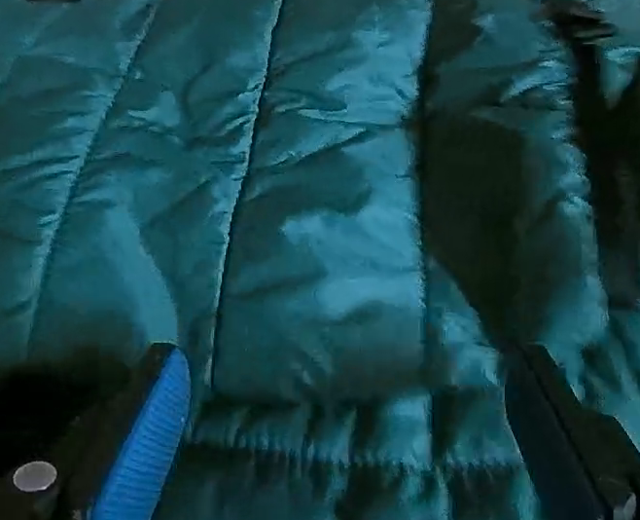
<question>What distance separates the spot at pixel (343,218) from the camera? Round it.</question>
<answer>15 cm</answer>
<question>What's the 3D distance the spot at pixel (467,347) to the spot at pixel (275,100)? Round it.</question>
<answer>9 cm</answer>
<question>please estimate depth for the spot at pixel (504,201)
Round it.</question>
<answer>14 cm</answer>
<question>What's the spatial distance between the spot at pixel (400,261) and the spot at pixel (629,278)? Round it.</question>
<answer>6 cm</answer>
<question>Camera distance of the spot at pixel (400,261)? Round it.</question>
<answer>15 cm</answer>
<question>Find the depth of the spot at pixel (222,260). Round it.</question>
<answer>15 cm</answer>
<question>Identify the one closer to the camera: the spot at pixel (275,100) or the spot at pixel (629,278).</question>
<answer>the spot at pixel (629,278)</answer>
